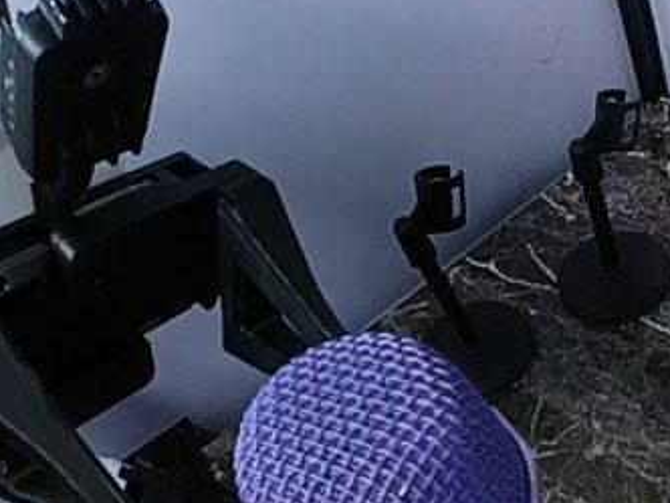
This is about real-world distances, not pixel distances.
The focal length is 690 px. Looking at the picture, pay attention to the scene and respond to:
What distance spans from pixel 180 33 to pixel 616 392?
19.12 inches

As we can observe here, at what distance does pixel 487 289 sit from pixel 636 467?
262 millimetres

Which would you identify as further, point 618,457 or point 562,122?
point 562,122

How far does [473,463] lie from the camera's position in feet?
0.317

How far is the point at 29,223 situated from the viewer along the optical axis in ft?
0.615

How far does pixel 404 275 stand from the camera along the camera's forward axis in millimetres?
793

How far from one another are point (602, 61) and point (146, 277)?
75.9 centimetres

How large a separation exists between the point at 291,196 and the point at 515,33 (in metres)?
0.312

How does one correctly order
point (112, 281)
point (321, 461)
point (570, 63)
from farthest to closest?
point (570, 63) → point (112, 281) → point (321, 461)

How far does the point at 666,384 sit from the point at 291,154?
40.7cm

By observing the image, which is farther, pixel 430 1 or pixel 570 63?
pixel 570 63

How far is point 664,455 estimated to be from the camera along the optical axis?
1.550 feet

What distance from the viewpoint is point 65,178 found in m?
0.162

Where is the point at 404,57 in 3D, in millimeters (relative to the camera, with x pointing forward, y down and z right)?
(686, -198, 70)

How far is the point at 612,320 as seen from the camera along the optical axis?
585mm

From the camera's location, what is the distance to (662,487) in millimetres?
455

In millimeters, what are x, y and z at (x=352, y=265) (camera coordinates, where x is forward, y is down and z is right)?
(754, 15, 19)

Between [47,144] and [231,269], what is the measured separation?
80 mm

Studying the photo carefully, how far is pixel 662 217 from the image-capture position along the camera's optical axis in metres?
0.654

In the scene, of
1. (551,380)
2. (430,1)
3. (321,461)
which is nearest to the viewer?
(321,461)

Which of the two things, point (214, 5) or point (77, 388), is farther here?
point (214, 5)

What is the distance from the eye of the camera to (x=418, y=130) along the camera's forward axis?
724mm

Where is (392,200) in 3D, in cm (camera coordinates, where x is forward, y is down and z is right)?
(74.4, -5.4, 6.2)
